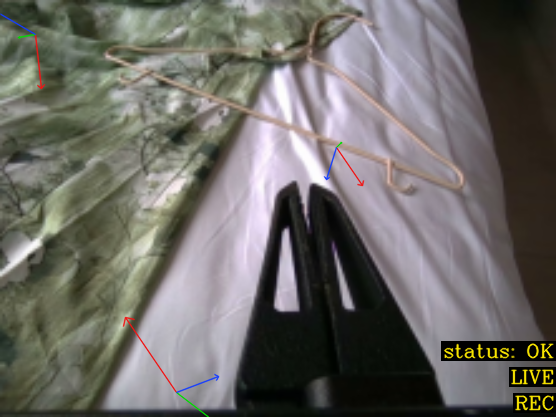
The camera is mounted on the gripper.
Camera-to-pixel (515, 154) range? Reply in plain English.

I'd say 1.192 m.

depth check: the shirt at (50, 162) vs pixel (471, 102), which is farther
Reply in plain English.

It's pixel (471, 102).

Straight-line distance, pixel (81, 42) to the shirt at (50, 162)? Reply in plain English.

About 0.188 m, straight-line.

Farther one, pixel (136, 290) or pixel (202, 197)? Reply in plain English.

Farther: pixel (202, 197)

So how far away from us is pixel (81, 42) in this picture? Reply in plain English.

Close to 0.433 m.

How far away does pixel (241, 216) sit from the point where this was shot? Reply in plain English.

It's 0.323 m away.

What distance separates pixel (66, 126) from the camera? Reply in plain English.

The camera is 0.354 m from pixel (66, 126).

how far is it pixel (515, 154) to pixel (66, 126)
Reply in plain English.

It comes to 1.279 m.

